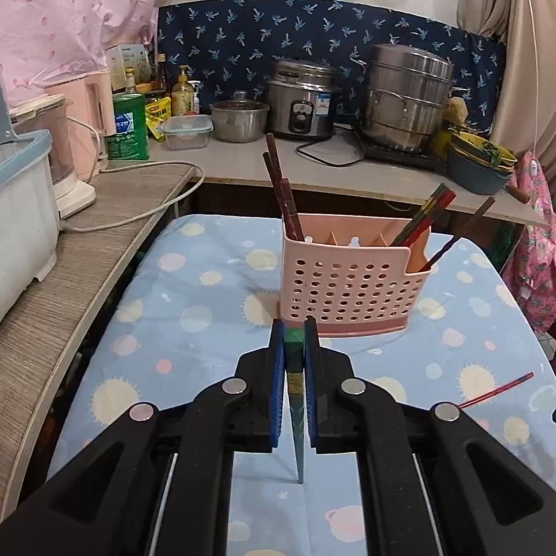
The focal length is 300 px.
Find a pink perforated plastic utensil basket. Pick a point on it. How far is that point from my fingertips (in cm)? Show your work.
Where the fingertips would meet: pixel (293, 326), depth ≈ 13.1 cm
Pink perforated plastic utensil basket: pixel (360, 289), depth ≈ 34.6 cm
Ahead = object depth − fingertip depth = 34.6 − 13.1 = 21.5 cm
Right of the fingertips ≈ 7.7 cm
Down from the fingertips ≈ 1.4 cm
Distance = √(ahead² + right² + down²) = √(21.5² + 7.7² + 1.4²) = 22.9 cm
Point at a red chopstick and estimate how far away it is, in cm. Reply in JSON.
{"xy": [519, 381], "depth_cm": 32.2}
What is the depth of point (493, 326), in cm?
40.9
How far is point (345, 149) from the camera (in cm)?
94.0
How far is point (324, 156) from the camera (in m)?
0.854
